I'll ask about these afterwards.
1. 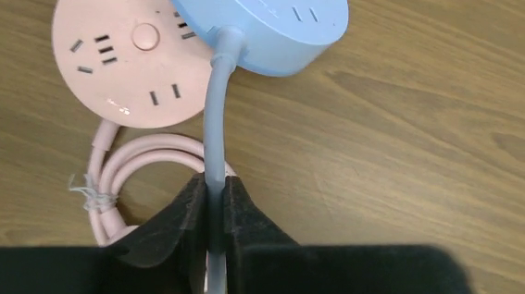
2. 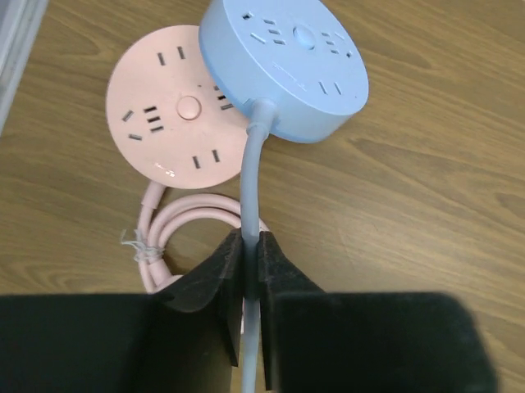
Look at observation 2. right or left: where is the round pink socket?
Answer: left
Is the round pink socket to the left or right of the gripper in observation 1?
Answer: left
